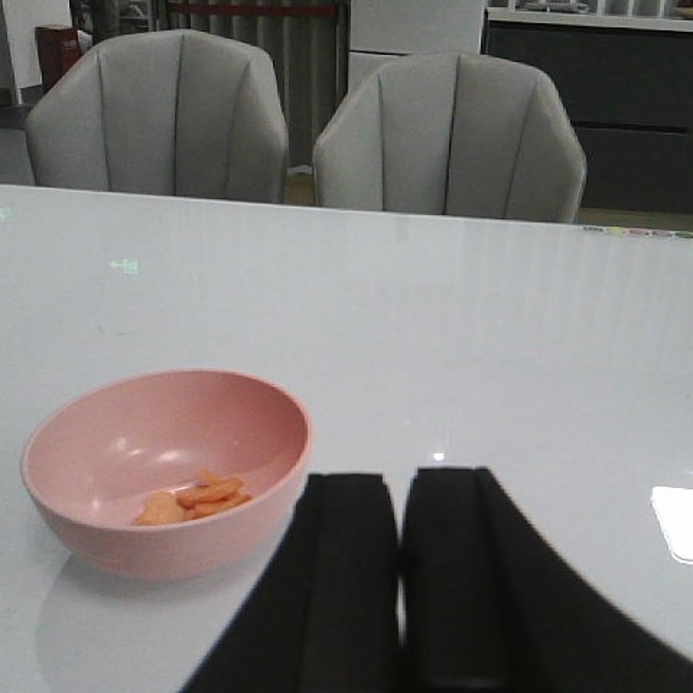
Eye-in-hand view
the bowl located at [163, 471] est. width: 12.6 cm.
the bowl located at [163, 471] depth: 37.8 cm.
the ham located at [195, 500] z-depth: 35.8 cm.
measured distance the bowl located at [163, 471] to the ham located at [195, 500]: 3.2 cm.
